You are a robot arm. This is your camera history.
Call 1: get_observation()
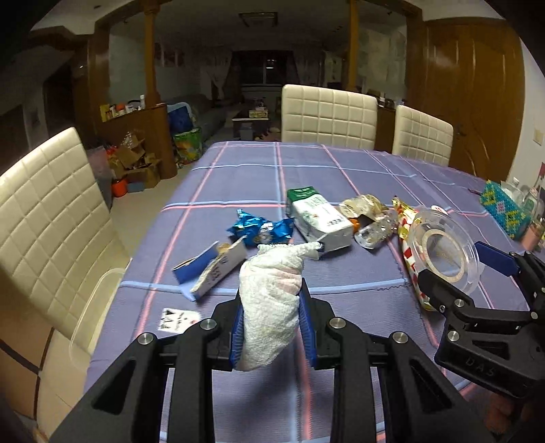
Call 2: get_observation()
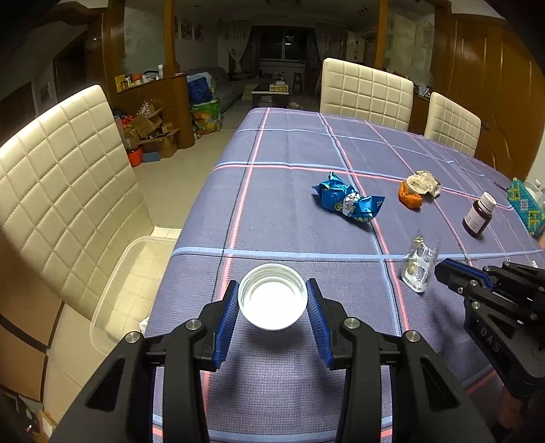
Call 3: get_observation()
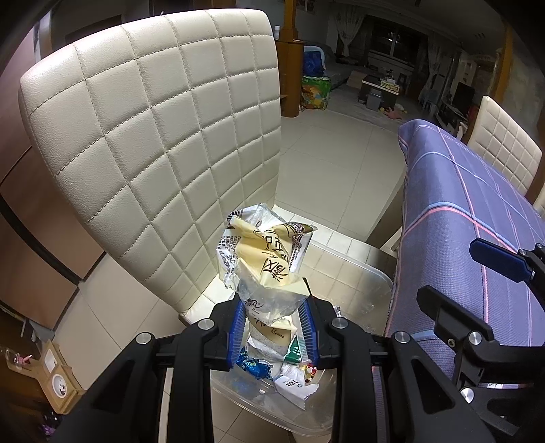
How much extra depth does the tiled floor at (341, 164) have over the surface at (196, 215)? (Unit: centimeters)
By about 121 centimeters.

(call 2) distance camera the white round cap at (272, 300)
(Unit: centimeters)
I'd say 12 centimeters.

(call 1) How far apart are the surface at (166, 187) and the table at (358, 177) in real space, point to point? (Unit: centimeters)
Approximately 208 centimeters.

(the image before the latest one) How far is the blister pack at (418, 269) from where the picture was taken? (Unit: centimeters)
17 centimeters, roughly.

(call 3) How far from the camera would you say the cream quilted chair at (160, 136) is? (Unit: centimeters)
Somewhere near 20 centimeters.

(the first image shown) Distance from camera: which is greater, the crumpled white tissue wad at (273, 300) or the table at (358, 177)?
It's the table.

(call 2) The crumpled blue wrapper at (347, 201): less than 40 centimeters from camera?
yes

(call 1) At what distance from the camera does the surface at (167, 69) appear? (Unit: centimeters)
The depth is 278 centimeters.

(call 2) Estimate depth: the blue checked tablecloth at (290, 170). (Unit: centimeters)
30 centimeters.

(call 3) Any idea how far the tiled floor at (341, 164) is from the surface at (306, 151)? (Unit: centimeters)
That's roughly 30 centimeters.

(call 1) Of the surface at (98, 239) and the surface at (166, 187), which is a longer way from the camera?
The more distant is the surface at (166, 187).

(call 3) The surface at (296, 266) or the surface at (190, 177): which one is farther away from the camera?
Probably the surface at (190, 177).

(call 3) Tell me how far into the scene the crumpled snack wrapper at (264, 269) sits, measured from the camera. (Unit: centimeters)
Roughly 10 centimeters from the viewpoint.

